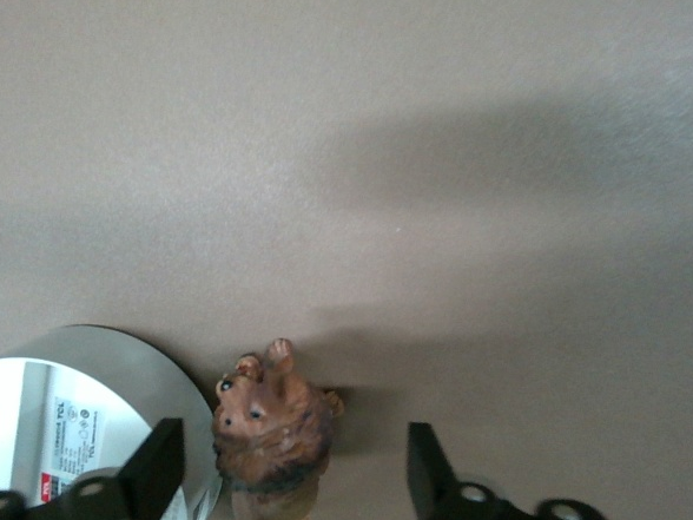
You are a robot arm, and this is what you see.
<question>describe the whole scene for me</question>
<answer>Most of the view is a plain greyish-tan surface with soft shadows across the right side. At the lower left there's a brown animal figurine beside a round grey and white object that has a label with a red patch. Two black gripper fingers poke in from the bottom edge.</answer>
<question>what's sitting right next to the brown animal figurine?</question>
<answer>A round grey and white object with a printed label is right next to the figurine, on its left.</answer>
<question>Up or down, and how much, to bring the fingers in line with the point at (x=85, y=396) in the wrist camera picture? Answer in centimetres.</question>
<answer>Up by 1.9cm.</answer>
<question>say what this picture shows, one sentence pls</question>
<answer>A wrist camera view of a plain greyish-tan surface with a small brown animal figurine and a round labelled object near the bottom left, plus black gripper fingers at the lower edge.</answer>
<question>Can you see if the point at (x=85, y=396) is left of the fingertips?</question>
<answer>Yes.</answer>
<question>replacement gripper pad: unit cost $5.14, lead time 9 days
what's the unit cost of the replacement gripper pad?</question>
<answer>The replacement gripper pad costs $5.14 per unit.</answer>
